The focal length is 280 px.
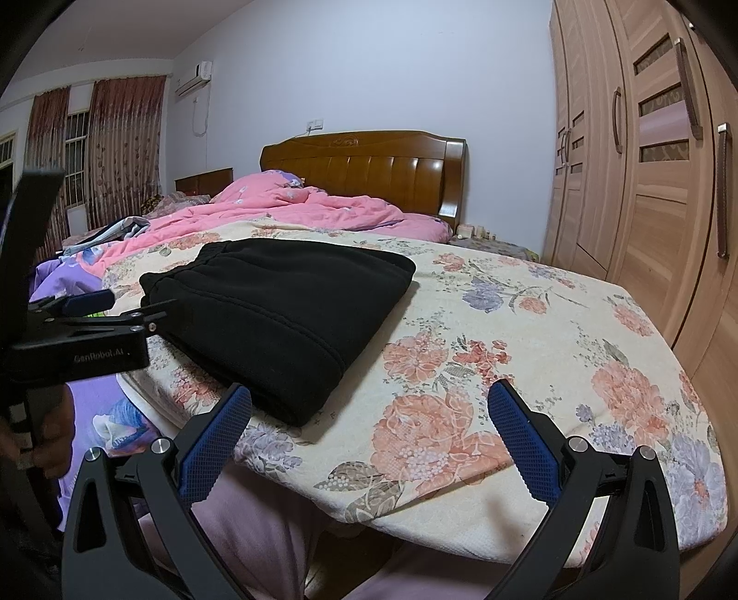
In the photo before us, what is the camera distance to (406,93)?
161.1cm

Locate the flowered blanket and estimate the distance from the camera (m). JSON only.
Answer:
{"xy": [531, 333], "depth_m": 0.302}

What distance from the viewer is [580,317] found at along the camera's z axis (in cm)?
33.8

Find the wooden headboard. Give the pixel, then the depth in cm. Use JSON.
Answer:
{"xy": [360, 162], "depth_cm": 184.0}

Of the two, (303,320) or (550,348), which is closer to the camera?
(303,320)

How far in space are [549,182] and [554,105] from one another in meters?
0.558

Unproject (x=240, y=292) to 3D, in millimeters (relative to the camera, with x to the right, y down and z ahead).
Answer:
(-117, -13, 236)

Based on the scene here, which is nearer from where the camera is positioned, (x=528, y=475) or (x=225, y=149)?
(x=528, y=475)

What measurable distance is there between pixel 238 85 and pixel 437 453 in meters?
3.509

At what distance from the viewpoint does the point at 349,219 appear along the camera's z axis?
128.3 centimetres

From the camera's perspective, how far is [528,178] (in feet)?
4.919

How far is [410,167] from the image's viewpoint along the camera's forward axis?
1.707 m

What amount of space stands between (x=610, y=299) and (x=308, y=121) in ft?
8.067

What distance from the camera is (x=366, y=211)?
4.720 ft

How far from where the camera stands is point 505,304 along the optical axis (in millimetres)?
368

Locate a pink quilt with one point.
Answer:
[295,208]

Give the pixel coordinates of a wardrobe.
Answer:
(655, 162)

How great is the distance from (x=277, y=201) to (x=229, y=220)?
42.1cm

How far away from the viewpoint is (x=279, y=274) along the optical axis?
0.985 feet

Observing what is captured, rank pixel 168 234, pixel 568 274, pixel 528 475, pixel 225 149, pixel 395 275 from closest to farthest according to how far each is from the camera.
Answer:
pixel 528 475 → pixel 395 275 → pixel 568 274 → pixel 168 234 → pixel 225 149

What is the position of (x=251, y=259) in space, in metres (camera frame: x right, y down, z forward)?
(-0.153, -0.060, 0.337)
